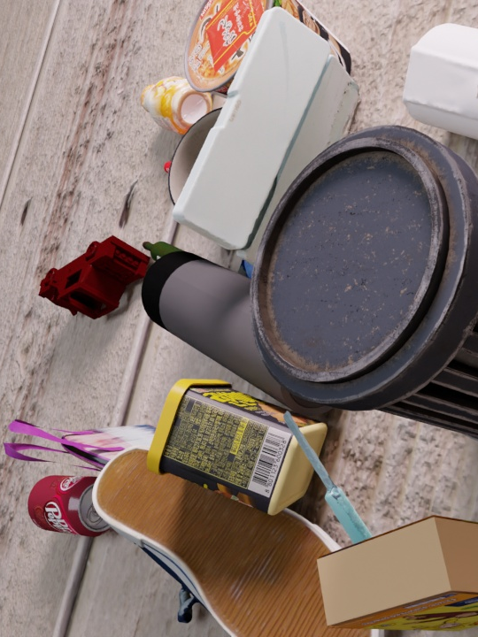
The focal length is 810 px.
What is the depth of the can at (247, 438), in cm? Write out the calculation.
Edge pixels: (160, 415), (313, 472)
Physical span ≈ 12.8 cm
Apparent span = √((313 - 160)² + (472 - 415)²) = 163 px
Distance = focal length × physical span / apparent span = 810 × 12.8 / 163 = 63.6 cm
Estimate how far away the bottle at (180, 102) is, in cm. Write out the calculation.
Edge pixels: (146, 86), (201, 118)
Physical span ≈ 7.4 cm
Apparent span = √((201 - 146)² + (118 - 86)²) = 64 px
Distance = focal length × physical span / apparent span = 810 × 7.4 / 64 = 93.7 cm
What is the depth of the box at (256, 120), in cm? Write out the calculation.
Edge pixels: (321, 35), (222, 247)
Physical span ≈ 19.9 cm
Apparent span = √((321 - 222)² + (247 - 35)²) = 234 px
Distance = focal length × physical span / apparent span = 810 × 19.9 / 234 = 68.9 cm
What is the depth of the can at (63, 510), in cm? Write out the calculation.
Edge pixels: (29, 493), (110, 528)
Physical span ≈ 9.8 cm
Apparent span = √((110 - 29)² + (528 - 493)²) = 88 px
Distance = focal length × physical span / apparent span = 810 × 9.8 / 88 = 90.2 cm
